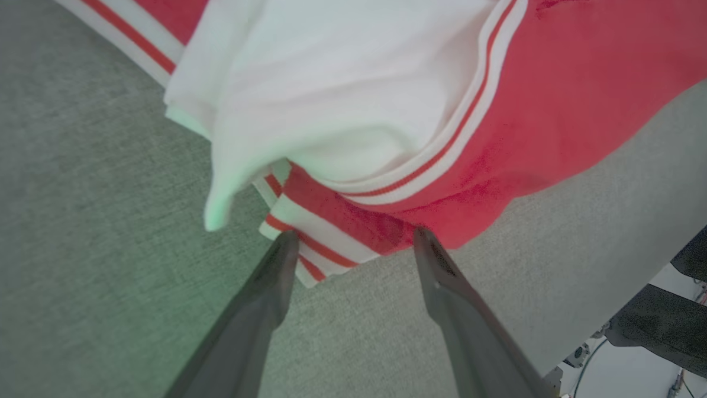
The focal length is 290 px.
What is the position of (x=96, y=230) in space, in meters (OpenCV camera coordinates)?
(-0.086, 0.011, 0.096)

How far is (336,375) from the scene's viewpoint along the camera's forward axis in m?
0.131

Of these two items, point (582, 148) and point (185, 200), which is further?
point (582, 148)

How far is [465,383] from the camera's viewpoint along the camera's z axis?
6.3cm

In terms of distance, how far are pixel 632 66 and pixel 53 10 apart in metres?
0.278

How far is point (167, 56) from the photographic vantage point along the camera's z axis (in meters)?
0.093

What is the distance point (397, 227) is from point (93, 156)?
0.108m

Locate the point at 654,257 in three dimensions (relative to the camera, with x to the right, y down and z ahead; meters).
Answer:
(0.244, 0.048, 0.219)

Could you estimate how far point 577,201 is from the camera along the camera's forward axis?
0.549 feet

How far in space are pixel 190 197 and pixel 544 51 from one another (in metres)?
0.174

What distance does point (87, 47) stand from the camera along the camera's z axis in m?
0.090

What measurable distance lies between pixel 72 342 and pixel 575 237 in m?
0.247

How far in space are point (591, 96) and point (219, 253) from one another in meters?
0.204

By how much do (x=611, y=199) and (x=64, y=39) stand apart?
283 mm

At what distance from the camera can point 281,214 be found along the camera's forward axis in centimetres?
10.2

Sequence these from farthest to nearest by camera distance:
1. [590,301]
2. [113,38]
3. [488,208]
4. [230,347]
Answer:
[590,301], [488,208], [113,38], [230,347]

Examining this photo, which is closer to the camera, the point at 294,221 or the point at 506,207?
the point at 294,221

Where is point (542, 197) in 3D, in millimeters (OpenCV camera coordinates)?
(105, -1, 156)

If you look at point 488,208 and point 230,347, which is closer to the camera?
point 230,347

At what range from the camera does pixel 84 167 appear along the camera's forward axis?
93 millimetres

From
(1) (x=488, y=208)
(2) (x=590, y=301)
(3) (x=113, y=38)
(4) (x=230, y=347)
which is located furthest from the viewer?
(2) (x=590, y=301)

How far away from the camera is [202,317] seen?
0.109 metres

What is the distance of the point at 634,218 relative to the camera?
0.637 ft
